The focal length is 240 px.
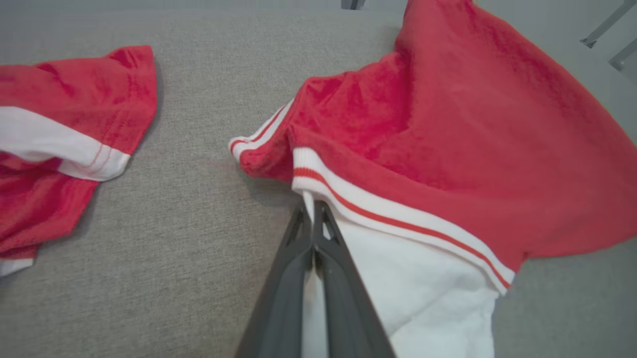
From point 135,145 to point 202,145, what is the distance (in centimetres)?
4.0

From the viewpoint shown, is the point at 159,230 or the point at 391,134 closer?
the point at 159,230

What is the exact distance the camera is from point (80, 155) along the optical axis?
0.419ft

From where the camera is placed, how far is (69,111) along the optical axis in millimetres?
129

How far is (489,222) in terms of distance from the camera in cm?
16.9

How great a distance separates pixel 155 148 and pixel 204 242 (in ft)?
0.25

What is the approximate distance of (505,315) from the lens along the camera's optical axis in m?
0.15

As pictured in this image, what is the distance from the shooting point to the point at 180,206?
14.5 centimetres

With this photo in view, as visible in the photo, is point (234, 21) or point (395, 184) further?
point (234, 21)

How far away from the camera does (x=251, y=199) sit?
15.5 cm

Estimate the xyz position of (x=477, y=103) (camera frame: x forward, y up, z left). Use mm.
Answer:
(216, 78, -144)

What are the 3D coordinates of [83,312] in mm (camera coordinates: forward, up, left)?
(114, -61, 116)

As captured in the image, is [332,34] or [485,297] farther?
[332,34]

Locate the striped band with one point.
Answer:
[398, 208]

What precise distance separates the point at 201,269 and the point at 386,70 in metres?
0.20

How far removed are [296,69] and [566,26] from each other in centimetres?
114.0

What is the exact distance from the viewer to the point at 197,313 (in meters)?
0.12

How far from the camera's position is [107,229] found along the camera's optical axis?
5.19 inches
